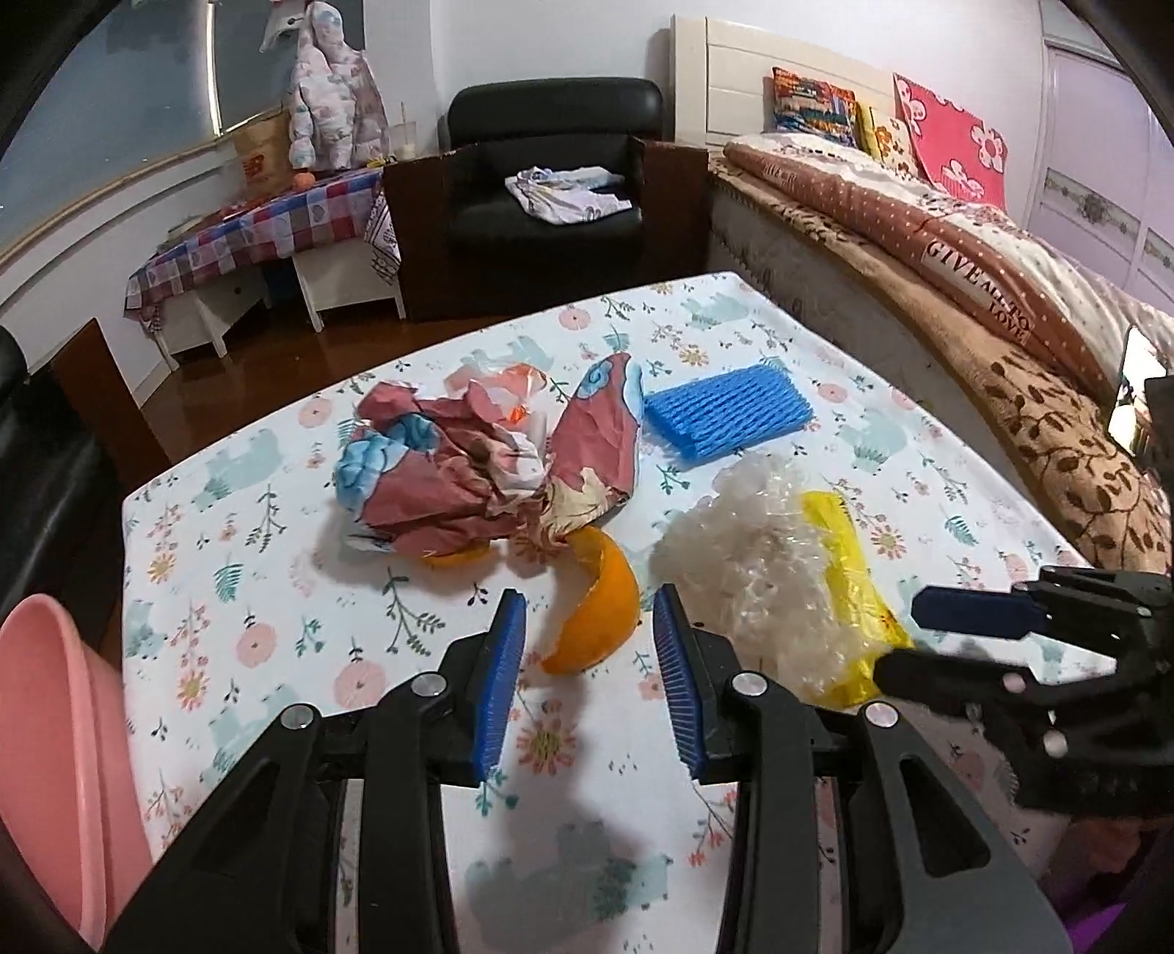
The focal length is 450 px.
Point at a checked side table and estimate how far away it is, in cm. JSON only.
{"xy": [272, 227], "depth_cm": 100.7}
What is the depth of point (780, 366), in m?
0.29
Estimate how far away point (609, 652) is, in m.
0.15
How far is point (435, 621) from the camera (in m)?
0.17
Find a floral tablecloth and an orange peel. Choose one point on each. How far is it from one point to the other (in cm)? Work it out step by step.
Floral tablecloth: at (242, 610), depth ≈ 15.9 cm
Orange peel: at (596, 610), depth ≈ 14.2 cm
Difference across the image ≈ 16.5 cm
Depth difference = 15.9 - 14.2 = 1.7 cm
Straight-line distance = sqrt(difference across the image^2 + depth difference^2) = sqrt(16.5^2 + 1.7^2) = 16.6 cm
